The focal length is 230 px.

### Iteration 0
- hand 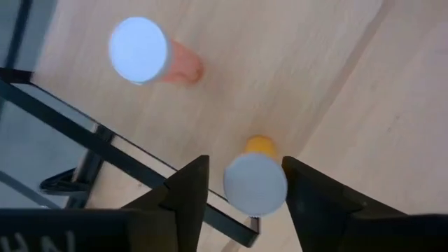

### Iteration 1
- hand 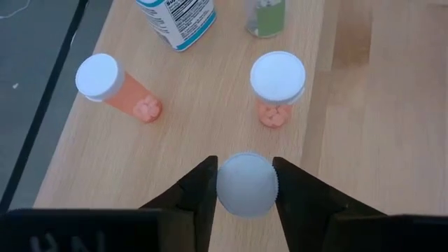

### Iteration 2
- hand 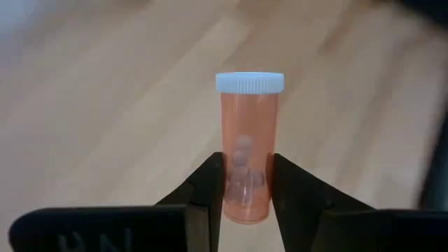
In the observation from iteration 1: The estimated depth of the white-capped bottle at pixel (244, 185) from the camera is 8.9 cm.
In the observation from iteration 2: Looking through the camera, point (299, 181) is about 7.7 cm away.
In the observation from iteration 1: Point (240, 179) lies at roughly 9.0 cm from the camera.
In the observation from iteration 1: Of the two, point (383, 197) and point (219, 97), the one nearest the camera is point (219, 97).
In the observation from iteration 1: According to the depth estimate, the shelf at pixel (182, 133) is 18.3 cm from the camera.
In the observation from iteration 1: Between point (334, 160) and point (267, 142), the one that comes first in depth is point (267, 142).
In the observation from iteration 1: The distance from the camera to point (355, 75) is 31.9 cm.
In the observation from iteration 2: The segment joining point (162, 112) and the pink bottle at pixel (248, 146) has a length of 21.6 cm.
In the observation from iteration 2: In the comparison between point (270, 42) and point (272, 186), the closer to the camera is point (272, 186).
